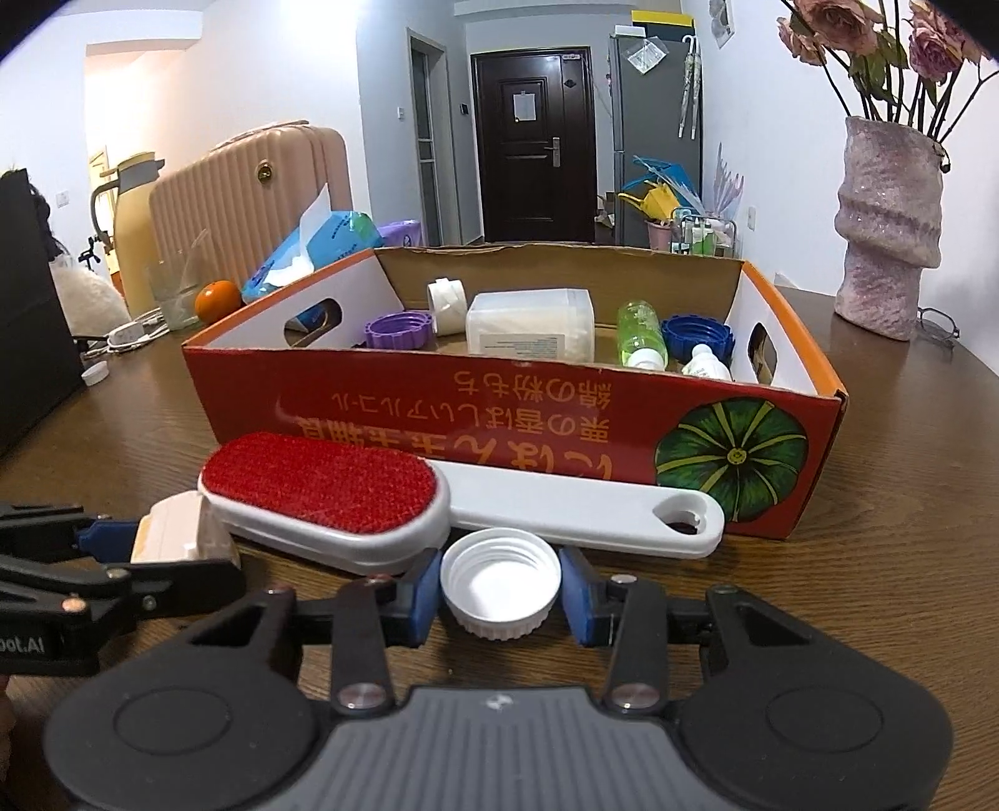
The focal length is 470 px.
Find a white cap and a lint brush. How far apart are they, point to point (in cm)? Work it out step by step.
White cap: pixel (500, 584), depth ≈ 13.9 cm
Lint brush: pixel (388, 500), depth ≈ 17.0 cm
Offset in the image plane ≈ 4.8 cm
Depth offset = 17.0 - 13.9 = 3.1 cm
Total distance = √(offset in the image plane² + depth offset²) = √(4.8² + 3.1²) = 5.7 cm
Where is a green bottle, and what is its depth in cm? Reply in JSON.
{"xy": [640, 331], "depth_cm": 28.2}
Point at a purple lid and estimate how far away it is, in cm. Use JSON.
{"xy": [398, 329], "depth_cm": 35.9}
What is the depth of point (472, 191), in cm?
417.0
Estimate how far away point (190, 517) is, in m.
0.15
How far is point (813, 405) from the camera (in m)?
0.14
